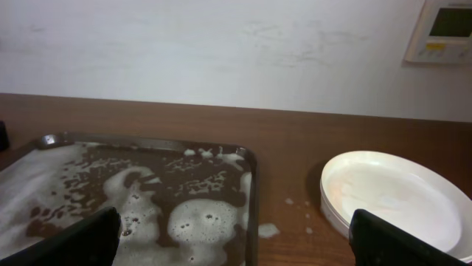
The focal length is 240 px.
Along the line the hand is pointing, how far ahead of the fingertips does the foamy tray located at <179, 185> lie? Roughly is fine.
About 9 in
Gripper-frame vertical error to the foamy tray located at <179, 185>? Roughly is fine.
Down: 6 in
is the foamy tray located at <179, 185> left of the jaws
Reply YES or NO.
YES
